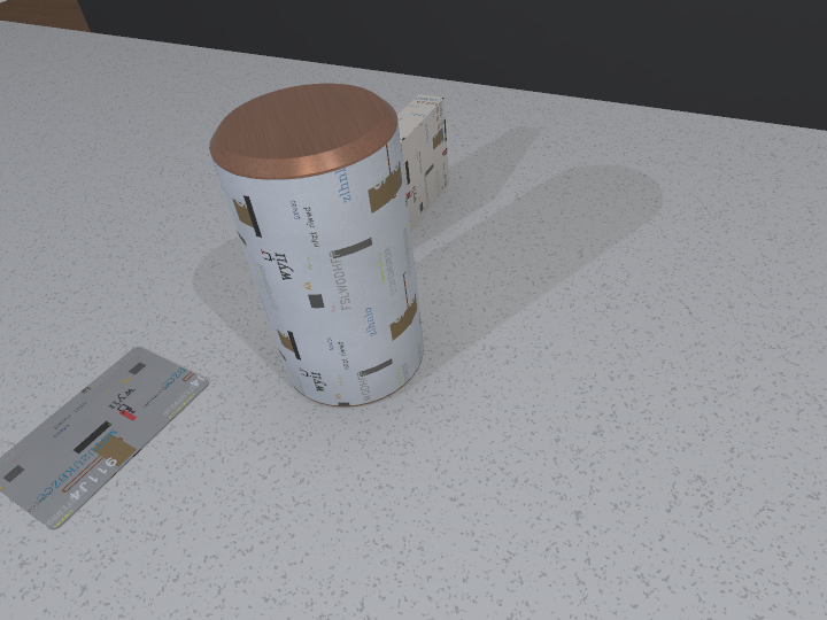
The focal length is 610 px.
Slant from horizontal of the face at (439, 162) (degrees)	90
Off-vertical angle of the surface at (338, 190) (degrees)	0
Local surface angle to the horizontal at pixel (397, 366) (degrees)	90
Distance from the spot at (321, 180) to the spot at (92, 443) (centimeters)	16.8
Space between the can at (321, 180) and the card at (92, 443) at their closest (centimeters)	3.8
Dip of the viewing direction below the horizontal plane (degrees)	42
